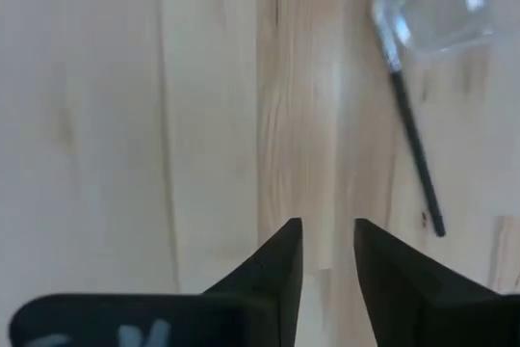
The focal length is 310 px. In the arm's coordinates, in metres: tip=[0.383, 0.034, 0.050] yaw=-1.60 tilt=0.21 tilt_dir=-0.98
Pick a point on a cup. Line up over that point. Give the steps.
Cup: pixel (471, 20)
Spot straight below the gripper: (298, 181)
Error right in the image ≈ 0.096 m
Error up in the image ≈ 0.086 m
Image right, in the arm's axes = (cos(yaw), sin(yaw)) = (cos(-1.60), sin(-1.60)) = (-0.029, -1.000)
Image up, in the arm's axes = (-sin(yaw), cos(yaw)) = (1.000, -0.029)
Move = error right * image right + error up * image up = 0.096 * (-0.029, -1.000) + 0.086 * (1.000, -0.029) = (0.083, -0.098) m
Target = tip + move = (0.383, 0.034) + (0.083, -0.098) = (0.466, -0.064) m
Distance to move = sqrt(0.083^2 + (-0.098)^2) = 0.128 m
Lined up before moving (within 0.02 m)? 0.128 >= 0.02, so no
